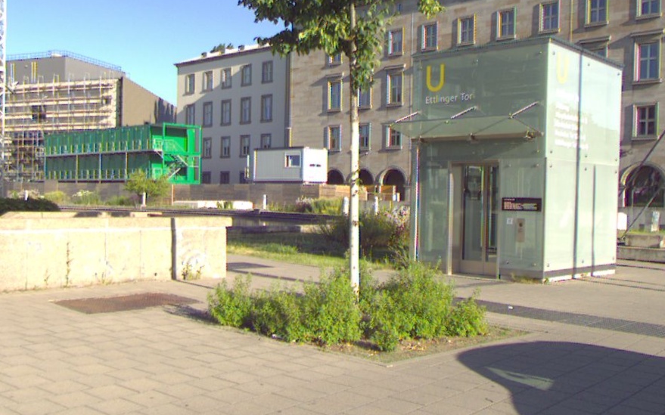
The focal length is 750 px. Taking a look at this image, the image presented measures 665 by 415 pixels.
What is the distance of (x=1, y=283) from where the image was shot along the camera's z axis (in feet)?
29.9

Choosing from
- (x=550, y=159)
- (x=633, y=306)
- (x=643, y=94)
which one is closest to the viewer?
(x=633, y=306)

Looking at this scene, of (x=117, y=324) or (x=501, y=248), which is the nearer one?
(x=117, y=324)

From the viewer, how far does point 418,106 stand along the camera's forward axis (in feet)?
51.4

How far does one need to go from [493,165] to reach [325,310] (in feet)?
34.0

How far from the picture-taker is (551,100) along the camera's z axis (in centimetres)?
1401

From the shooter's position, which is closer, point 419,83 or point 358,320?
point 358,320

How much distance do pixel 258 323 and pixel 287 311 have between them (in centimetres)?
42

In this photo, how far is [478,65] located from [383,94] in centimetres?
5707

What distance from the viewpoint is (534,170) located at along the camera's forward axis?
46.4 ft

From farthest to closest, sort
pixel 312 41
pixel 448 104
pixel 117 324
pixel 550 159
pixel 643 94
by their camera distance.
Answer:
1. pixel 643 94
2. pixel 448 104
3. pixel 550 159
4. pixel 312 41
5. pixel 117 324

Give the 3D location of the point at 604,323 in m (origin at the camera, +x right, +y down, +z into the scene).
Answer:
(3.04, 1.27, 9.12)

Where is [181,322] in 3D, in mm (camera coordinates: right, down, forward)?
(-1569, 1154, 7695)

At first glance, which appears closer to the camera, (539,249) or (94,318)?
(94,318)

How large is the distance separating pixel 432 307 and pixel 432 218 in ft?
25.5

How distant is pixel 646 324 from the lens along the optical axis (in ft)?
30.4

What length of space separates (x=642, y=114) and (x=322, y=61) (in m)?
30.6

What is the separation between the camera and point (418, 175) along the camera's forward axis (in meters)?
15.5

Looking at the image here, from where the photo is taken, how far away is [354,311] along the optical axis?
27.6ft

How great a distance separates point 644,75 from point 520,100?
1853 inches

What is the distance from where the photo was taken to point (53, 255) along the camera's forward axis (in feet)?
31.7

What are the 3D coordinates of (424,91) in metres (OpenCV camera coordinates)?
(1.79, -2.26, 15.58)

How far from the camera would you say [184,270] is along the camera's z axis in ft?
37.4
